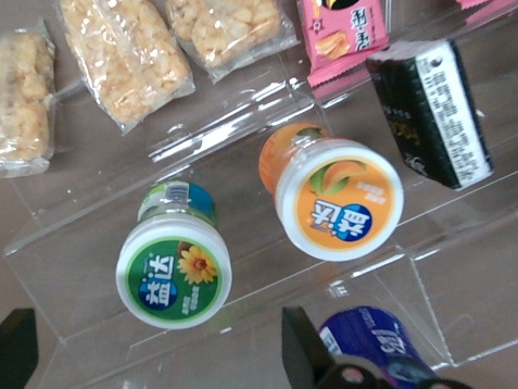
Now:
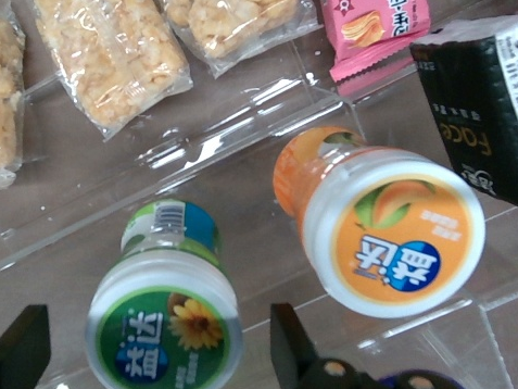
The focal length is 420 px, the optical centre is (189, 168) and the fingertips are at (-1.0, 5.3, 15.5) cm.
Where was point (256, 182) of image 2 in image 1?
[246, 167]
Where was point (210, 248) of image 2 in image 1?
[208, 216]
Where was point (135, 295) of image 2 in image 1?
[152, 243]
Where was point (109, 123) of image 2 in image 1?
[126, 120]
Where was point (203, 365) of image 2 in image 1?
[202, 295]
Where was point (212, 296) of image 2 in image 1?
[209, 244]
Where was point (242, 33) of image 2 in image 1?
[235, 47]
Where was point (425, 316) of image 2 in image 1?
[368, 264]
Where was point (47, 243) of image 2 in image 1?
[77, 217]
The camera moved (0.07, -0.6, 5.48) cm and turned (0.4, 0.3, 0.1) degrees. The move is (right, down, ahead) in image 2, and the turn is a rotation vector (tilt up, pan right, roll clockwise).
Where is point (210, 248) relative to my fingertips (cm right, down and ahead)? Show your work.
In image 1: (208, 216)
Lens distortion: small
Corrected for the turn = (208, 216) rotated by (-0.4, -0.3, -0.1) degrees = (206, 219)
Shift in y = 219 - 248 = -29 px
Pixels from centre = 219 - 168 = 51 px
Depth = (focal length × move down - pixels from centre × move ahead) / shift = (420 × (-0.6) - 51 × 5.48) / (-29) = (-252 - 279.48) / (-29) = -531.48 / (-29) = 18.3 cm
Right of the camera = (x - centre x) × depth / focal length = (210 - 189) × 18.3 / 420 = 0.9 cm
Down from the camera = (y - centre y) × depth / focal length = (248 - 168) × 18.3 / 420 = 3.5 cm
Offset = (right, down, depth) - fingertips = (0.9, 3.5, 18.3) - (-1.0, 5.3, 15.5) = (1.9, -1.8, 2.8) cm
Between the fingers? no
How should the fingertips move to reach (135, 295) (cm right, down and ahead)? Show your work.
In image 1: (152, 243)
Lens distortion: small
Corrected for the turn = (152, 243) rotated by (-0.4, -0.3, -0.1) degrees = (150, 246)
Shift in y = 246 - 295 = -49 px
Pixels from centre = 246 - 168 = 78 px
Depth = (focal length × move down - pixels from centre × move ahead) / shift = (420 × (-0.6) - 78 × 5.48) / (-49) = (-252 - 427.44) / (-49) = -679.44 / (-49) = 13.9 cm
Right of the camera = (x - centre x) × depth / focal length = (135 - 189) × 13.9 / 420 = -1.8 cm
Down from the camera = (y - centre y) × depth / focal length = (295 - 168) × 13.9 / 420 = 4.2 cm
Offset = (right, down, depth) - fingertips = (-1.8, 4.2, 13.9) - (-1.0, 5.3, 15.5) = (-0.8, -1.1, -1.6) cm
Between the fingers? maybe
